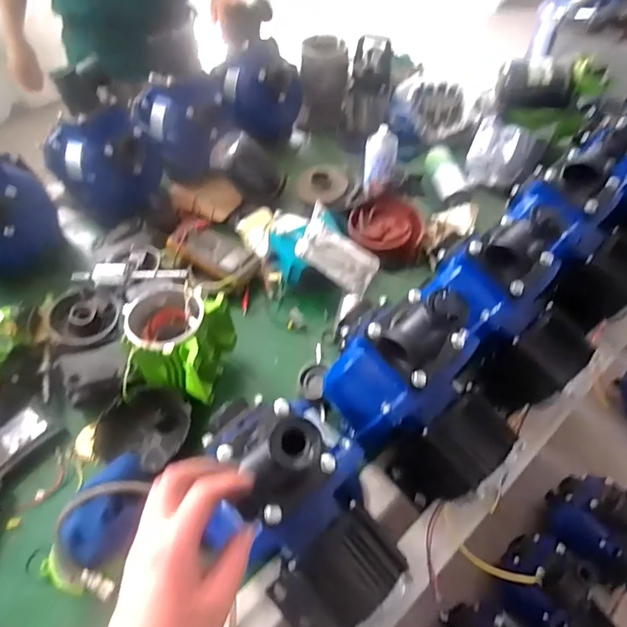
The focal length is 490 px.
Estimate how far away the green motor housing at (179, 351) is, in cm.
79.7
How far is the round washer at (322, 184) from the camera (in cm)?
108.4
